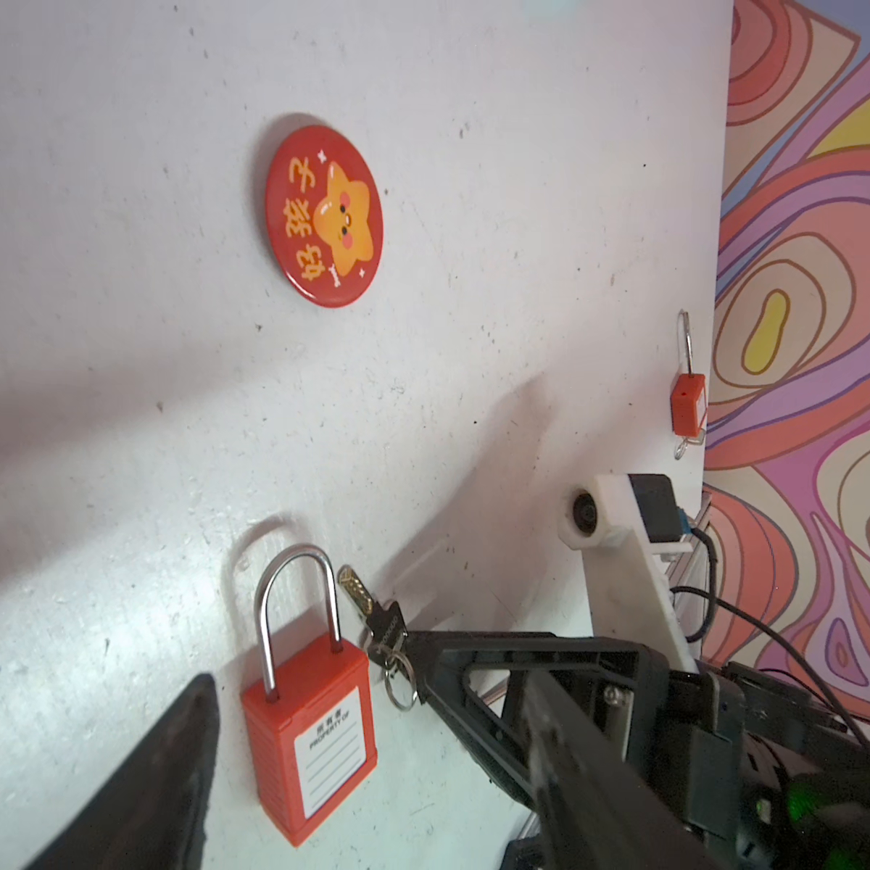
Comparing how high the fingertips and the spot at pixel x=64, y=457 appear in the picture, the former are lower.
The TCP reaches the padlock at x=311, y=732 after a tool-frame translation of 2cm to the left, 6cm down and 3cm forward.
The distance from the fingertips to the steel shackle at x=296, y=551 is 6cm.
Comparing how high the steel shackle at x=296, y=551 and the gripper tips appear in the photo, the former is higher.
